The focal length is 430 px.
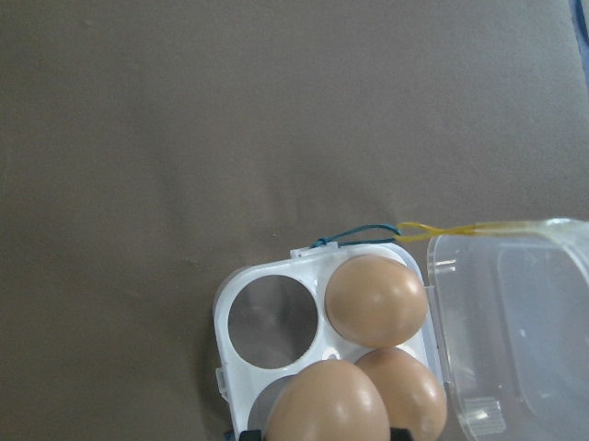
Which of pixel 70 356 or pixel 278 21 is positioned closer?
pixel 70 356

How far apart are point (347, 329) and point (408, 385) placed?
0.034 metres

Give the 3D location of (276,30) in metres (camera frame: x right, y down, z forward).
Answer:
(-0.010, -0.105, 0.234)

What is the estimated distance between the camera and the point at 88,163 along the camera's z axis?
0.204 meters

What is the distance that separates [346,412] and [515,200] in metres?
0.196

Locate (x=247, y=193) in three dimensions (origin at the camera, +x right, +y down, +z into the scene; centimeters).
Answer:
(-2.5, -1.6, 22.4)

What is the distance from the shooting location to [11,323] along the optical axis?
0.192 metres

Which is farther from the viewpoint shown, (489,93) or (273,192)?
(489,93)

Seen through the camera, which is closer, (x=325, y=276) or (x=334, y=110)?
(x=325, y=276)

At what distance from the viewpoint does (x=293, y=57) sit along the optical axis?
0.235 m

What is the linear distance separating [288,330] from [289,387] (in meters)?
0.066

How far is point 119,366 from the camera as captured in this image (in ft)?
0.666

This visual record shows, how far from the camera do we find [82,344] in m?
0.199

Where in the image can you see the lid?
(515, 341)

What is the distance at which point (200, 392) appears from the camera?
0.696 feet

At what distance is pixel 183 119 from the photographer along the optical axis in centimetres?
21.7

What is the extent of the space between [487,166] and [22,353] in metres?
0.271

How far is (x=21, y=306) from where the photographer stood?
19.3cm
